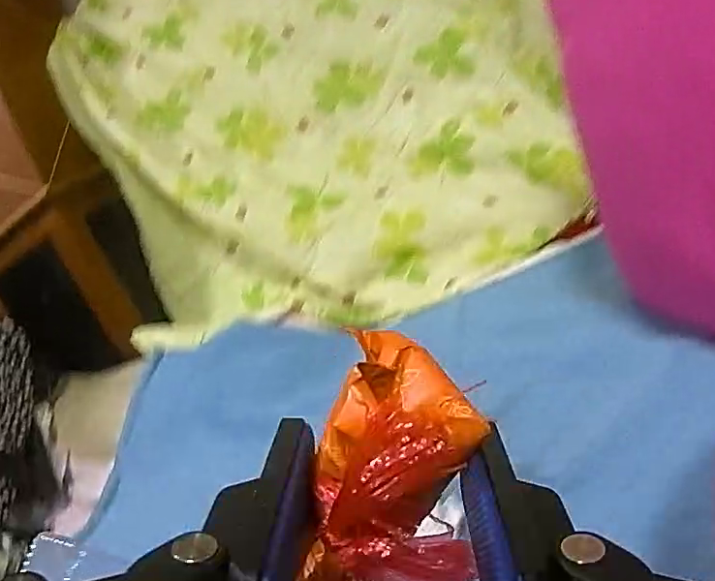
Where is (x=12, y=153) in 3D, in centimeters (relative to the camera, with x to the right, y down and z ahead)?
(-73.4, -28.4, 107.9)

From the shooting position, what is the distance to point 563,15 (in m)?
0.421

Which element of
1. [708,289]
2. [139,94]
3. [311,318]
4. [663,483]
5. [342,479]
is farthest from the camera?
[139,94]

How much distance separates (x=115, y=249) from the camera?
123.2 cm

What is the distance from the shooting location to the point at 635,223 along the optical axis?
431 mm

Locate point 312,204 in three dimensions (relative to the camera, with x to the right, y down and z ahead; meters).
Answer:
(-0.079, -0.150, 1.033)

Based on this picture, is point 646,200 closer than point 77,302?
Yes

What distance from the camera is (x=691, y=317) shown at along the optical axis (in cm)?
41.4

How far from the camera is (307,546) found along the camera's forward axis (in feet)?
0.365

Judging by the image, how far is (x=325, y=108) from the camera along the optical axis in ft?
3.508

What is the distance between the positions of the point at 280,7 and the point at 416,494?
3.625ft

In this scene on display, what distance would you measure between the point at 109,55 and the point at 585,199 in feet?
3.351

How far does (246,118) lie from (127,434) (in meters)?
0.630

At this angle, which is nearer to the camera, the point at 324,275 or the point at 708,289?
the point at 708,289

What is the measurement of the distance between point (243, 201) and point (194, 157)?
0.540 feet

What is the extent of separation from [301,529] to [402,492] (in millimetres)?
21

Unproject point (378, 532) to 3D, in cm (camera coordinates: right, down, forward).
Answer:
(0.4, 5.0, 11.5)

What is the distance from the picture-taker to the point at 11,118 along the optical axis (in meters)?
1.049

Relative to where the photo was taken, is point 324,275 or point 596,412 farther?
point 324,275

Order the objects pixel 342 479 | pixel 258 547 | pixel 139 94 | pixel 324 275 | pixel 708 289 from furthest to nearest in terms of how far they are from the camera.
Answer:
pixel 139 94 > pixel 324 275 > pixel 708 289 > pixel 342 479 > pixel 258 547

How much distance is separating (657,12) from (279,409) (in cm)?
59.9

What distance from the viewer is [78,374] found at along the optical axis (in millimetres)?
1236

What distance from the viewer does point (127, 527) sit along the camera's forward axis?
0.648 m
